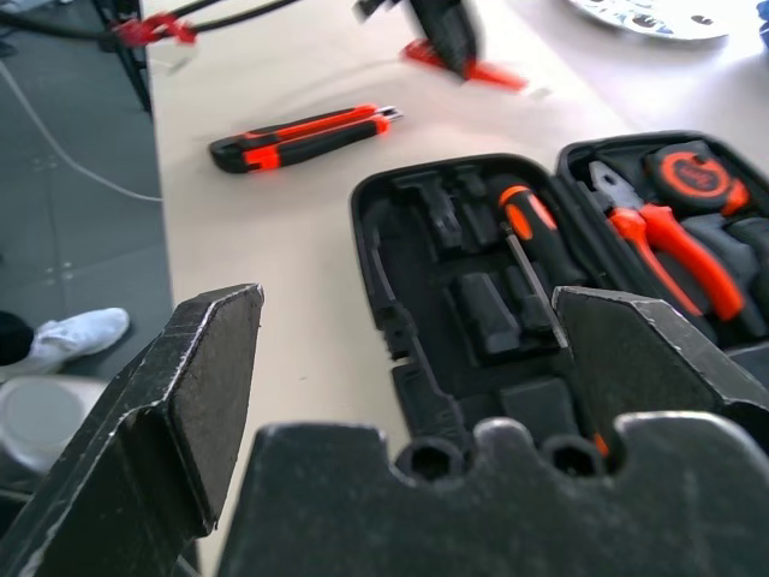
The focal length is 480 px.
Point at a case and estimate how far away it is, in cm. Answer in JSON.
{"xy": [465, 329], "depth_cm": 26.5}
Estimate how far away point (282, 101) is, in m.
0.394
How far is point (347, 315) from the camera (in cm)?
26.7
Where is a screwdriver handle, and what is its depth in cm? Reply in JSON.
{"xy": [532, 222], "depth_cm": 29.4}
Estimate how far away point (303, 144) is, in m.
0.344
